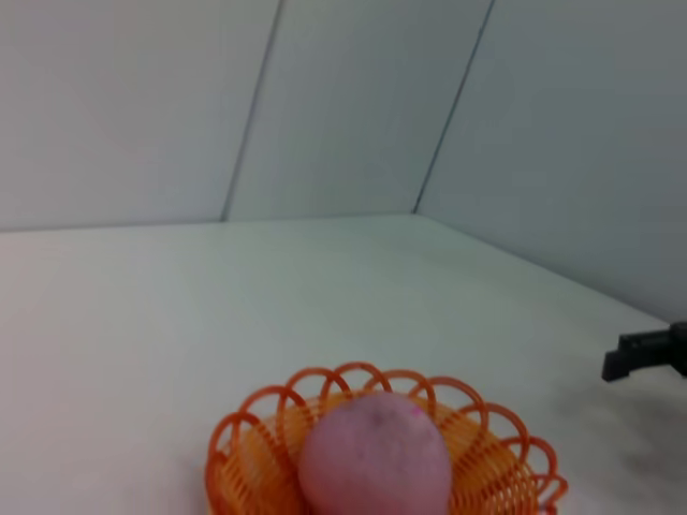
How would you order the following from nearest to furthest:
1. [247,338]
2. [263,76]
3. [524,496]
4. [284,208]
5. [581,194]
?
[524,496] → [247,338] → [263,76] → [284,208] → [581,194]

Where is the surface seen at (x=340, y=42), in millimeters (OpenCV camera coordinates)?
(4, -207, 622)

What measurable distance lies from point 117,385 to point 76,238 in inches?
7.53

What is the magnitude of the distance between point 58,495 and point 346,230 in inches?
19.47

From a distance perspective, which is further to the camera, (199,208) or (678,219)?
(678,219)

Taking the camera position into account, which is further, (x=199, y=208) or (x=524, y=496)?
(x=199, y=208)

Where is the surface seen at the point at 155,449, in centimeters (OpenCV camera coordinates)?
(-7.9, 8.3, 28.8)

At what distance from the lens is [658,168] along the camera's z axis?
72.3cm

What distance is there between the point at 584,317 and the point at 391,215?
27.7 centimetres

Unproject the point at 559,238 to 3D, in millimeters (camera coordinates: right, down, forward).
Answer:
(269, -27, 792)

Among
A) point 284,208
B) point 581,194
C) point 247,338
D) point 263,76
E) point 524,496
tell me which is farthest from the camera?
point 581,194

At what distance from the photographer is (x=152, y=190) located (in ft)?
1.75

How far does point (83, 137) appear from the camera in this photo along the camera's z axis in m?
0.47

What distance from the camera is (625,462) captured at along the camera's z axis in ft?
1.31

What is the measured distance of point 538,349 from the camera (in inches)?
21.18

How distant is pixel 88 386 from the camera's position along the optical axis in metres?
0.32

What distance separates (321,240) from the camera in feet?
2.14

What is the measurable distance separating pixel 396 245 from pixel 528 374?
0.869ft

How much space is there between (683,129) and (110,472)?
67.5cm

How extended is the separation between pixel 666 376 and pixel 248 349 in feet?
1.24

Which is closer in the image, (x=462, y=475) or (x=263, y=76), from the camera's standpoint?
(x=462, y=475)

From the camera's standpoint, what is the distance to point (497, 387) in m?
0.45

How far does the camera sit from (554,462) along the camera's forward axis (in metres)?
0.30
